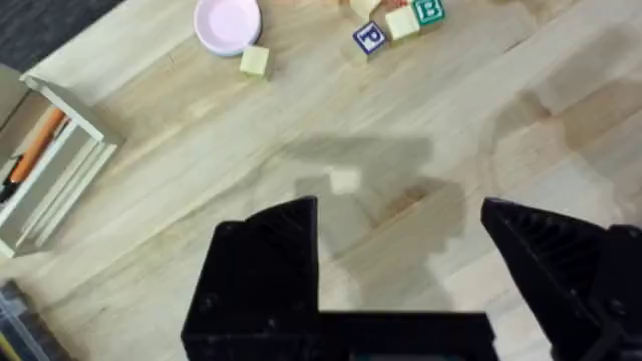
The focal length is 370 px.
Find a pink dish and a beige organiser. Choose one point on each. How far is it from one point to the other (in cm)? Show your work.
Pink dish: at (226, 18), depth ≈ 44.5 cm
Beige organiser: at (81, 149), depth ≈ 46.3 cm
Gap in the image plane ≈ 24.6 cm
Depth gap = 46.3 − 44.5 = 1.8 cm
Total distance = √(gap in the image plane² + depth gap²) = √(24.6² + 1.8²) = 24.7 cm
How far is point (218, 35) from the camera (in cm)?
44.6
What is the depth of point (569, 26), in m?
0.410
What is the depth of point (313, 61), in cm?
44.1
